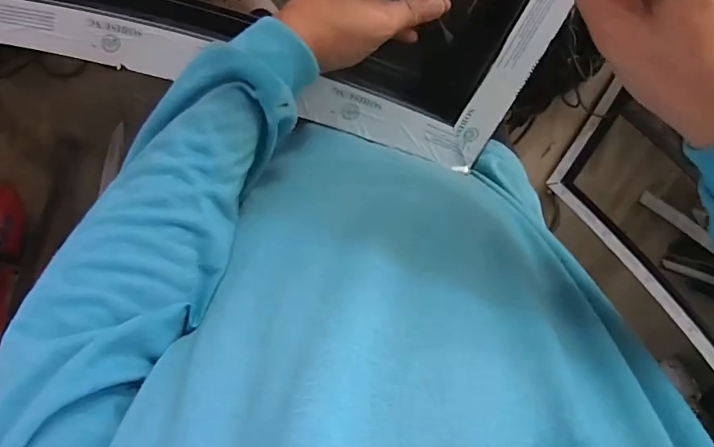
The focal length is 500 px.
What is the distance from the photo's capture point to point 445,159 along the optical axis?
44.1 centimetres

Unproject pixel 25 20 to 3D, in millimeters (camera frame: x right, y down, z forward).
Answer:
(-253, -161, 293)

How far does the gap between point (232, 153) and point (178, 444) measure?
0.159m

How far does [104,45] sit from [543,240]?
13.62 inches

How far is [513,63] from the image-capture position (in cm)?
39.1

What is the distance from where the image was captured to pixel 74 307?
0.755ft

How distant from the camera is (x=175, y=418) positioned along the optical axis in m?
0.195

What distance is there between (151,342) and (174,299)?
0.027 metres

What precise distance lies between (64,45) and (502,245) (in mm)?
337

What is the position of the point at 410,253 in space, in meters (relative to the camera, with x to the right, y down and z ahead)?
(0.027, 0.015, 0.249)

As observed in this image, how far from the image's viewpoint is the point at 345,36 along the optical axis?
287 mm

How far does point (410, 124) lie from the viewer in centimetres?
41.5

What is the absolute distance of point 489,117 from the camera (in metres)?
0.420

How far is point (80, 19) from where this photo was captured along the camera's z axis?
303 mm

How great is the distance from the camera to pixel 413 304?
0.743 feet

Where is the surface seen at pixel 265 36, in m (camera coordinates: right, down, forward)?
(-0.055, -0.114, 0.281)
